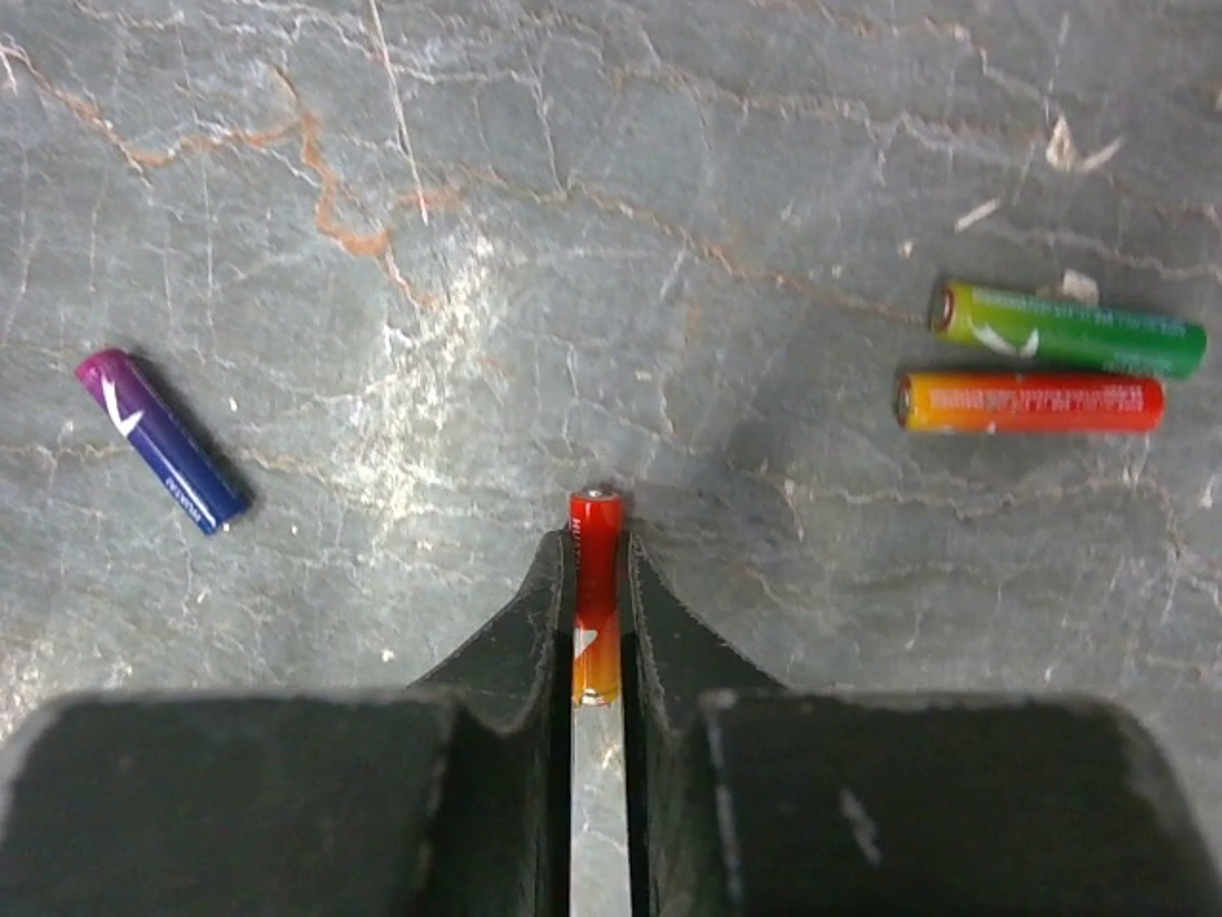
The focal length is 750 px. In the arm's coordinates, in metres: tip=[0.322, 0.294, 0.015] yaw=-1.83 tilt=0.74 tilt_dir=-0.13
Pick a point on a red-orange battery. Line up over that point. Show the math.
Red-orange battery: pixel (596, 511)
Spot straight below the gripper: (596, 551)
Gap right in the image ≈ 0.001 m
Gap up in the image ≈ 0.009 m
Image right, in the arm's axes = (cos(yaw), sin(yaw)) = (cos(-1.83), sin(-1.83)) = (-0.256, -0.967)
Image up, in the arm's axes = (-sin(yaw), cos(yaw)) = (0.967, -0.256)
Move = gap right × image right + gap up × image up = 0.001 × (-0.256, -0.967) + 0.009 × (0.967, -0.256) = (0.008, -0.003) m
New position = tip + move = (0.322, 0.294) + (0.008, -0.003) = (0.330, 0.291) m
Distance to move = √(0.008² + (-0.003)²) = 0.009 m
Lined up already (within 0.02 m)? 0.009 < 0.02, so yes
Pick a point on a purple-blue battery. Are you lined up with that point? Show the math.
Purple-blue battery: pixel (142, 419)
Spot straight below the gripper: (596, 551)
Gap right in the image ≈ -0.092 m
Gap up in the image ≈ 0.026 m
Image right, in the arm's axes = (cos(yaw), sin(yaw)) = (cos(-1.83), sin(-1.83)) = (-0.256, -0.967)
Image up, in the arm's axes = (-sin(yaw), cos(yaw)) = (0.967, -0.256)
Move = gap right × image right + gap up × image up = -0.092 × (-0.256, -0.967) + 0.026 × (0.967, -0.256) = (0.049, 0.082) m
New position = tip + move = (0.322, 0.294) + (0.049, 0.082) = (0.371, 0.376) m
Distance to move = √(0.049² + 0.082²) = 0.096 m
Lined up (within 0.02 m)? 0.096 ≥ 0.02, so no
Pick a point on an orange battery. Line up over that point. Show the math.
Orange battery: pixel (936, 402)
Spot straight below the gripper: (596, 551)
Gap right in the image ≈ 0.062 m
Gap up in the image ≈ 0.030 m
Image right, in the arm's axes = (cos(yaw), sin(yaw)) = (cos(-1.83), sin(-1.83)) = (-0.256, -0.967)
Image up, in the arm's axes = (-sin(yaw), cos(yaw)) = (0.967, -0.256)
Move = gap right × image right + gap up × image up = 0.062 × (-0.256, -0.967) + 0.030 × (0.967, -0.256) = (0.013, -0.068) m
New position = tip + move = (0.322, 0.294) + (0.013, -0.068) = (0.335, 0.226) m
Distance to move = √(0.013² + (-0.068)²) = 0.069 m
Lined up already (within 0.02 m)? 0.069 ≥ 0.02, so no
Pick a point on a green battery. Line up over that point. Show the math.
Green battery: pixel (1024, 325)
Spot straight below the gripper: (596, 551)
Gap right in the image ≈ 0.076 m
Gap up in the image ≈ 0.043 m
Image right, in the arm's axes = (cos(yaw), sin(yaw)) = (cos(-1.83), sin(-1.83)) = (-0.256, -0.967)
Image up, in the arm's axes = (-sin(yaw), cos(yaw)) = (0.967, -0.256)
Move = gap right × image right + gap up × image up = 0.076 × (-0.256, -0.967) + 0.043 × (0.967, -0.256) = (0.022, -0.085) m
New position = tip + move = (0.322, 0.294) + (0.022, -0.085) = (0.344, 0.209) m
Distance to move = √(0.022² + (-0.085)²) = 0.088 m
Lined up already (within 0.02 m)? 0.088 ≥ 0.02, so no
